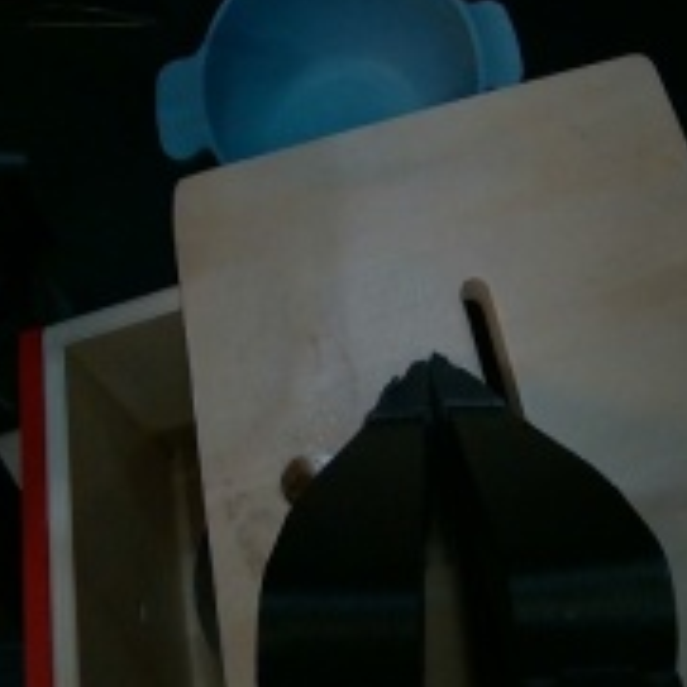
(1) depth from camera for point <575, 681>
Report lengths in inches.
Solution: Estimated at 2.7 inches.
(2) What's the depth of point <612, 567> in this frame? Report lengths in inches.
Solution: Approximately 2.8 inches.
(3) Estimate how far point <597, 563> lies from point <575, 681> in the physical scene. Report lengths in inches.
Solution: roughly 0.4 inches
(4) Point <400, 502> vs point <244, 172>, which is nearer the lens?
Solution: Point <400, 502> is in front.
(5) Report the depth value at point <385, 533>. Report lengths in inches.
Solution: Close to 3.2 inches.
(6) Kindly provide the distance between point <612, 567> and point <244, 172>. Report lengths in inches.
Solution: Around 4.6 inches.
